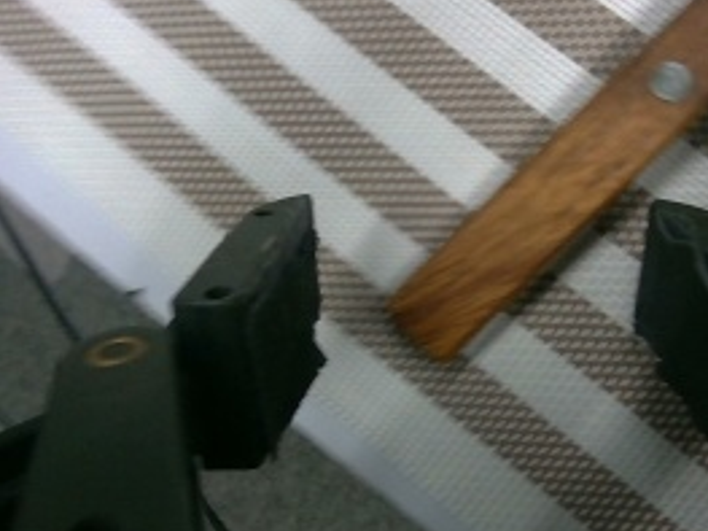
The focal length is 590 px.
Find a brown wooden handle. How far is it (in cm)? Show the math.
Location: (566, 184)
Edges: (596, 95), (655, 155)
Span in pixels = sqrt((655 - 596)^2 + (155 - 95)^2) = 84 px
Physical span ≈ 1.4 cm
Distance from the camera = focal length * physical span / span in pixels = 590 * 1.4 / 84 = 9.8 cm
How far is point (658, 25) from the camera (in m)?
0.11
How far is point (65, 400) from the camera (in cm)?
6.2
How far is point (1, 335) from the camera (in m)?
0.85
